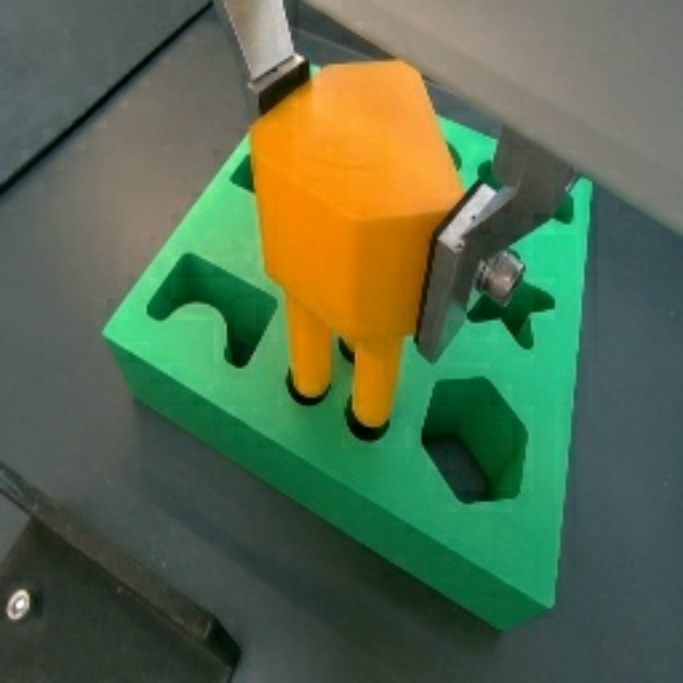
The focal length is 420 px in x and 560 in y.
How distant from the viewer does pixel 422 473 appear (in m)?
0.19

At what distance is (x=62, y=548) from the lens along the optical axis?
0.687ft

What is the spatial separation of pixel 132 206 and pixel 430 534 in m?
0.28

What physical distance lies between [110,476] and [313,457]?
12.2cm

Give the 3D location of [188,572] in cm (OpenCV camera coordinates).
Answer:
(-7.4, 8.9, 21.1)

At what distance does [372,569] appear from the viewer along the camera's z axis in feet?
0.72

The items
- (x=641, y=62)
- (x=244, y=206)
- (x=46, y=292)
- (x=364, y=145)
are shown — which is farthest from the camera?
(x=46, y=292)

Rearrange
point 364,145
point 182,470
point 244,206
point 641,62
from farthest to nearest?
point 244,206
point 182,470
point 364,145
point 641,62

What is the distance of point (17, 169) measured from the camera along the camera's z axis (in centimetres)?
32.6

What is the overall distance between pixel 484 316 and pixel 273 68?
0.648 ft

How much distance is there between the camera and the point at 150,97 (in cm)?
38.6

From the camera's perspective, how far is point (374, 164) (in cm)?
11.5

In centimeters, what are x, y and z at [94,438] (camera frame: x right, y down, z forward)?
(-13.8, 4.2, 23.9)

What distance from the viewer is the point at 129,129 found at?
0.36 meters

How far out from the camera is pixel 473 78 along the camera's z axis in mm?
66

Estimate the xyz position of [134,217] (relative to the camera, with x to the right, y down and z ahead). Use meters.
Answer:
(-0.152, -0.071, 0.317)

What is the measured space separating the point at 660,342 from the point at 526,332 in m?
0.14

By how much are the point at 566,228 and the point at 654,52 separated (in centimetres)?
24.8

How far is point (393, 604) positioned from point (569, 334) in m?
0.15

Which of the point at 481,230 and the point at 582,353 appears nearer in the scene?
the point at 481,230

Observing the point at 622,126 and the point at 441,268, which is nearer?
the point at 622,126

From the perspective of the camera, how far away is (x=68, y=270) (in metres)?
0.29

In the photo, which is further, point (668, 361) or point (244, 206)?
point (668, 361)
